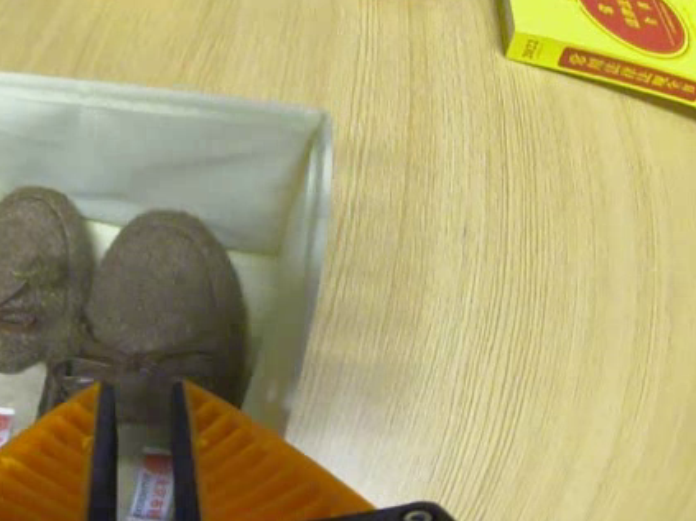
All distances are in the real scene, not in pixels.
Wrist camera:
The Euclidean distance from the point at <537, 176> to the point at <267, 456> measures 0.37 m.
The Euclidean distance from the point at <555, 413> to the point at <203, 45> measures 0.44 m.
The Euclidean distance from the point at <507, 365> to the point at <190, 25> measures 0.41 m.
